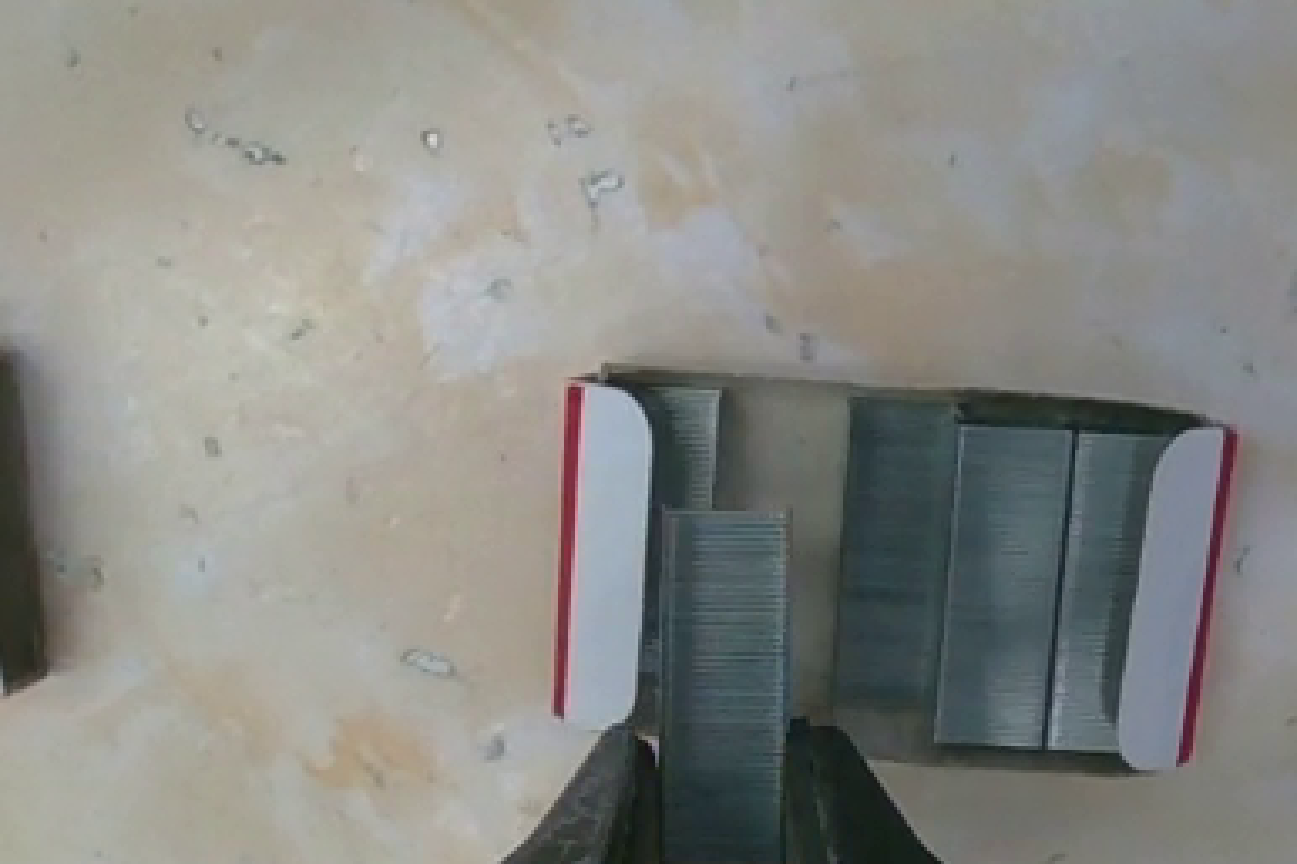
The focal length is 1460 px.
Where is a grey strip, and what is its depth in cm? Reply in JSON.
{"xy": [727, 546], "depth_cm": 14.4}
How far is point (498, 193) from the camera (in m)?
0.159
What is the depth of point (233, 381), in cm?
16.5
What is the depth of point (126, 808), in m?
0.178
